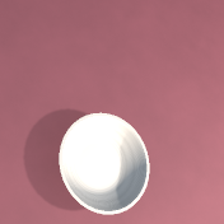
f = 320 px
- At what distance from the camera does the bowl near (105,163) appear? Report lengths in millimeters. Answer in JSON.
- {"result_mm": 332}
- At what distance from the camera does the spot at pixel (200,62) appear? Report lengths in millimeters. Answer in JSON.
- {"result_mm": 440}
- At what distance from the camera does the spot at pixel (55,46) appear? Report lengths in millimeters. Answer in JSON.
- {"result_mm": 340}
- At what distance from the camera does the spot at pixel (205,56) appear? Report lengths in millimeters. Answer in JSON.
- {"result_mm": 447}
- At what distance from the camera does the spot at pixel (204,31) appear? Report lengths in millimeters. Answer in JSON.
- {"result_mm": 459}
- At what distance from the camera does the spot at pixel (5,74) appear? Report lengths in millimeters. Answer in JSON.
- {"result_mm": 304}
